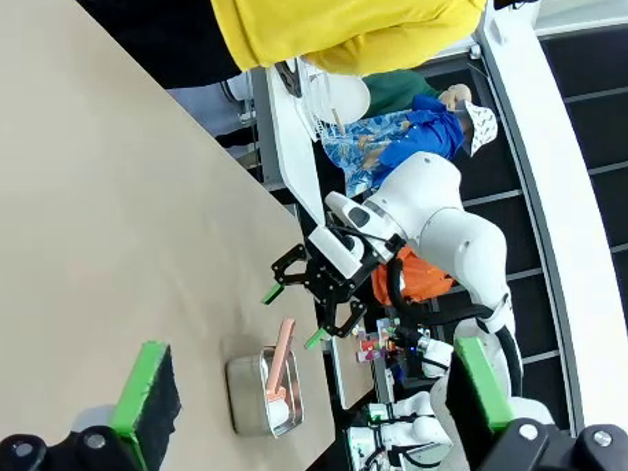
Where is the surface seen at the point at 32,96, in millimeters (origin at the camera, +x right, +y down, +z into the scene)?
(-236, -114, 361)

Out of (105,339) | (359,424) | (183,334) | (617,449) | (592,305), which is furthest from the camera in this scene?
(592,305)

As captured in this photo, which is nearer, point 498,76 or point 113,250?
point 113,250

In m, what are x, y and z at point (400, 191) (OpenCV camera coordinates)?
(0.125, -0.063, 0.711)

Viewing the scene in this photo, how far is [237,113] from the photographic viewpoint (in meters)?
3.24

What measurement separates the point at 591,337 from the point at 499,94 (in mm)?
2083

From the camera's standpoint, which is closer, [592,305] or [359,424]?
[359,424]

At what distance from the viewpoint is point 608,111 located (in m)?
3.57

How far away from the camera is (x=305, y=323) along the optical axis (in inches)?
46.51

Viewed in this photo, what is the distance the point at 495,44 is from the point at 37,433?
424.1cm

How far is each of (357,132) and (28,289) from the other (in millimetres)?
2078

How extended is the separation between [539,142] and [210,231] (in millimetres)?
3543

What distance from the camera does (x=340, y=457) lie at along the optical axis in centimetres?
195.9

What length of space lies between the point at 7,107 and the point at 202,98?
8.697 feet

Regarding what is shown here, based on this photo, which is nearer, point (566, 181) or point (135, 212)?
point (135, 212)

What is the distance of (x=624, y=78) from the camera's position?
356.4cm

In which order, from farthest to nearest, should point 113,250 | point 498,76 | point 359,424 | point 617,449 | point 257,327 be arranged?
point 498,76, point 359,424, point 257,327, point 113,250, point 617,449

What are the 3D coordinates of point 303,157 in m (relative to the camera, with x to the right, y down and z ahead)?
(-0.039, -0.275, 1.744)

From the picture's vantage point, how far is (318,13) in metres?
0.92

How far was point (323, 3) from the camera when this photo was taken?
90.7cm

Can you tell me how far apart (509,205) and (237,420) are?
357.4cm

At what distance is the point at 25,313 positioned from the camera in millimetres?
317

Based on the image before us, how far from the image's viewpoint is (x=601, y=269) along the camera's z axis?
3387 mm
